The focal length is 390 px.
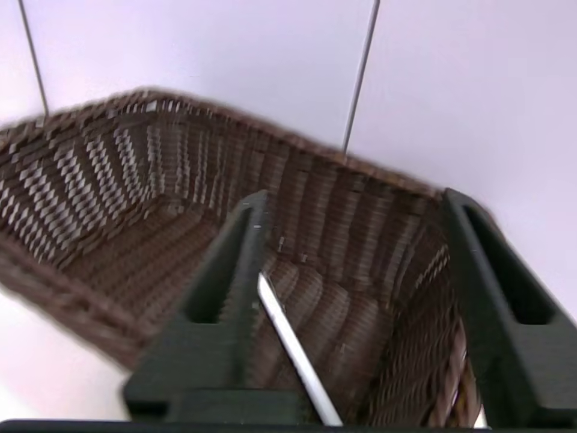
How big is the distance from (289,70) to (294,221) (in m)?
0.118

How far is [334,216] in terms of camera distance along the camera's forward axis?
0.302m

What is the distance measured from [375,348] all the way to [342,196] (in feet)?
0.376

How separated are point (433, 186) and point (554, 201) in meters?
0.074

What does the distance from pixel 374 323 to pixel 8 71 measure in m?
0.564

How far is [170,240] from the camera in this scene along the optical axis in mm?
351

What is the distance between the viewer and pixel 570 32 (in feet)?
0.621

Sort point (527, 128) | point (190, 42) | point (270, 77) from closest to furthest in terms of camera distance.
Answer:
point (527, 128) → point (270, 77) → point (190, 42)

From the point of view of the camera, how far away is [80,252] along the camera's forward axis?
331mm

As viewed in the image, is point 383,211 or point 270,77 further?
point 270,77

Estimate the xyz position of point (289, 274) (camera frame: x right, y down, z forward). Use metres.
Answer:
(0.001, 0.049, 0.329)

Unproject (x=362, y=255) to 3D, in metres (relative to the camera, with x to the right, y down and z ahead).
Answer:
(0.058, 0.031, 0.302)

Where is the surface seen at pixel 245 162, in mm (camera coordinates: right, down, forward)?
(-36, -46, 336)

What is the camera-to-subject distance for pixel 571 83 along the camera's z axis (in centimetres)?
19.7

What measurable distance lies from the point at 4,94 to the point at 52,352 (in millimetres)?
444

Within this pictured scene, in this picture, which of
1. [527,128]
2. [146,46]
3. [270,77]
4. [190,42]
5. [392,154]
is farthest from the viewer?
[146,46]

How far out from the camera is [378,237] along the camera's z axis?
0.288 metres

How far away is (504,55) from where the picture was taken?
21.0 cm

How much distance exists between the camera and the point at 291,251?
13.28 inches

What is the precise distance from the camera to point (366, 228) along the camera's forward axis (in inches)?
11.43

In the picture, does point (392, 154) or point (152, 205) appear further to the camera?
point (152, 205)

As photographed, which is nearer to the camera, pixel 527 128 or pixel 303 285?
pixel 527 128

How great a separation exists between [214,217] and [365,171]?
168 mm
